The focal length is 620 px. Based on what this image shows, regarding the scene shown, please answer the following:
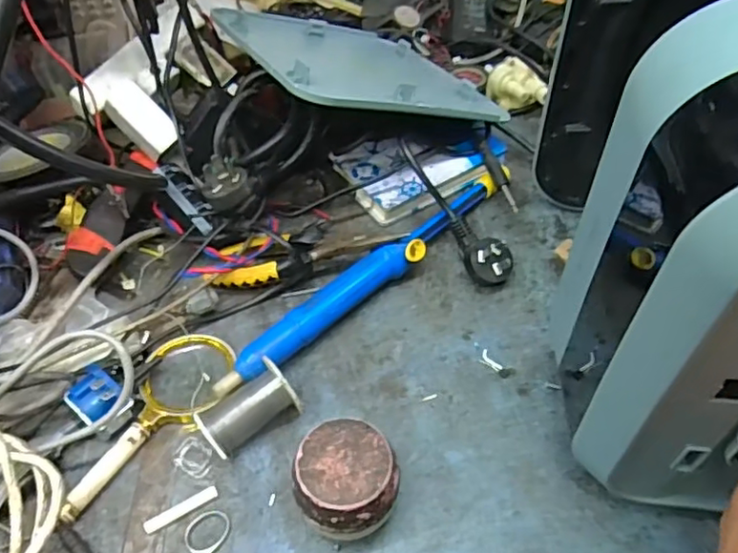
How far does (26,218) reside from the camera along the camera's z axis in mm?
564

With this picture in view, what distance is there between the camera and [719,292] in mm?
222

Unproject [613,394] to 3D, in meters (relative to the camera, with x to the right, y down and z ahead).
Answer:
(0.119, 0.058, 0.304)

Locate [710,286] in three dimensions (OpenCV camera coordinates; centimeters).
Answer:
(12.4, 0.4, 22.5)

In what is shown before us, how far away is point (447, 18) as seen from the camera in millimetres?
755

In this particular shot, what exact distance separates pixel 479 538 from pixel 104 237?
0.374 m

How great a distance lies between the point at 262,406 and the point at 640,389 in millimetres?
236

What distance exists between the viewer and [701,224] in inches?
8.63

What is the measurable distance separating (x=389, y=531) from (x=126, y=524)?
0.165m

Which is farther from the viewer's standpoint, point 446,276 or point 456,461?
point 446,276

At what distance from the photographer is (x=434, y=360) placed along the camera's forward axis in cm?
46.4

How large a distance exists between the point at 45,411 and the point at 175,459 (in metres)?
0.104

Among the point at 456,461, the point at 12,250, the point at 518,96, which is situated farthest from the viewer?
the point at 518,96

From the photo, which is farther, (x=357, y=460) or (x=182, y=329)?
(x=182, y=329)

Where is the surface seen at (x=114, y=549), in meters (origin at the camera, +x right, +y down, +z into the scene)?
(-0.156, 0.167, 0.379)

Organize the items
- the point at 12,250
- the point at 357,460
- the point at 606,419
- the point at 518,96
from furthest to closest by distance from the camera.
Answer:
the point at 518,96, the point at 12,250, the point at 357,460, the point at 606,419

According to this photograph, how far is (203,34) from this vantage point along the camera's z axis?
595 millimetres

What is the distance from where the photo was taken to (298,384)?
1.487ft

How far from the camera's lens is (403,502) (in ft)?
1.290

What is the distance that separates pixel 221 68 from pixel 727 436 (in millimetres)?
488

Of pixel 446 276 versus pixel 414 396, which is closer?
pixel 414 396

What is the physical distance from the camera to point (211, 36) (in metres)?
0.600

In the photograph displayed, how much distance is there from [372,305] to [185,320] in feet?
0.491
